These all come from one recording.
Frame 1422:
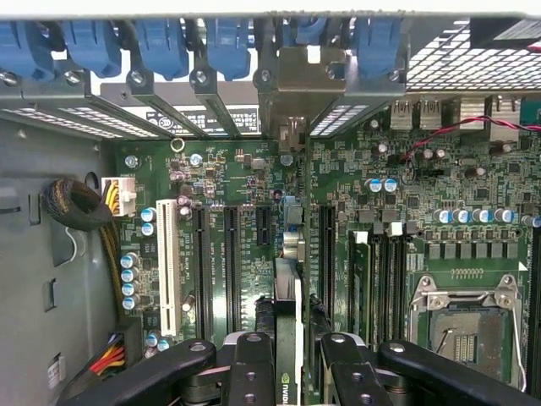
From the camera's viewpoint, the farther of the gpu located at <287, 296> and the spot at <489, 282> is the spot at <489, 282>.
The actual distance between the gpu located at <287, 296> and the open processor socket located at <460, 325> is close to 15.0 cm.
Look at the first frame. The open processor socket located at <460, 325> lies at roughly 22.3 cm from the camera.
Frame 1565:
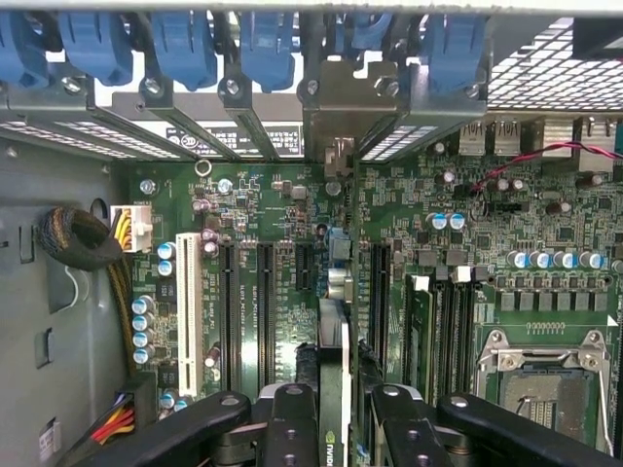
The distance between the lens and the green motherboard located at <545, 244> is 21.0 cm.
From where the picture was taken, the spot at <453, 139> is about 19.6 cm away.
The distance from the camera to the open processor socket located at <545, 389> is 21.5 cm.
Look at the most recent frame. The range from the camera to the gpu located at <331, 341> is 14.1 cm.
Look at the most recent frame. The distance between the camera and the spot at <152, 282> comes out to 20.8 cm.
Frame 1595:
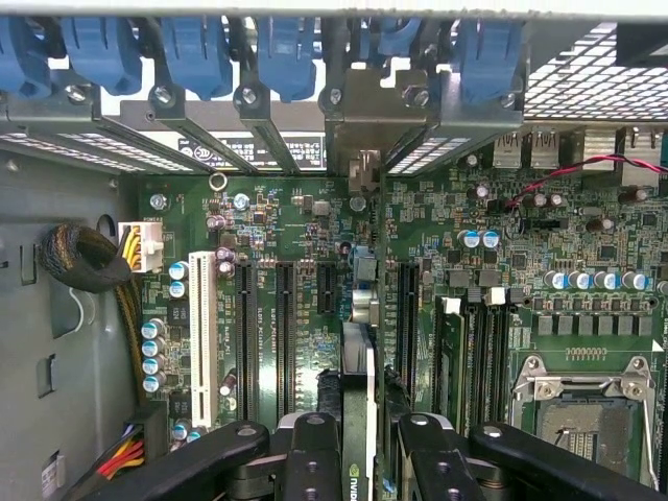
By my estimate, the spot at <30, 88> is 9.0 cm from the camera.
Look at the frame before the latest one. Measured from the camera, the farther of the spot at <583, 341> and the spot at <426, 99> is the spot at <583, 341>.
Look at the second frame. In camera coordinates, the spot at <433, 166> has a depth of 20.6 cm.
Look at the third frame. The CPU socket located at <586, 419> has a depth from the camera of 21.4 cm.
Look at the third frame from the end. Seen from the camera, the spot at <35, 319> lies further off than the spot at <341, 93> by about 4.2 cm.
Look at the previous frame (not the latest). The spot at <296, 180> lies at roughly 20.7 cm from the camera.
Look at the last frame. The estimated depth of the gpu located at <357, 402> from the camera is 13.4 cm.
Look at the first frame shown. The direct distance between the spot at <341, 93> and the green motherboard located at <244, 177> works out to 11.6 cm.
